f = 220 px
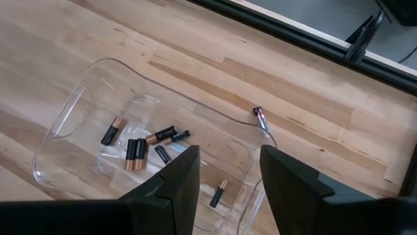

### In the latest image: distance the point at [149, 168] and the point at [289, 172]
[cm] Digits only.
31.1

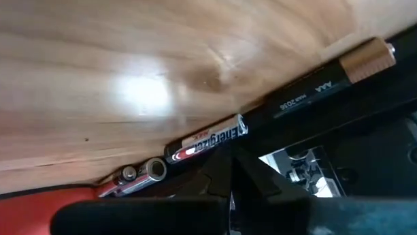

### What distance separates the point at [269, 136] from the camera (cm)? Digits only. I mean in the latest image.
10.6

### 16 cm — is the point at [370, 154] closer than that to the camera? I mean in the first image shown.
Nope.

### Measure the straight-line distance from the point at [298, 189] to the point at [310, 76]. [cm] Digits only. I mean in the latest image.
4.4

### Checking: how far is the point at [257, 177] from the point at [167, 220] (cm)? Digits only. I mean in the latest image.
4.2

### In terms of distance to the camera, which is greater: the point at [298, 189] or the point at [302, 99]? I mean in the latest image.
point at [302, 99]

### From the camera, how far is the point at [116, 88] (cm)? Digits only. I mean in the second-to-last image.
38.5

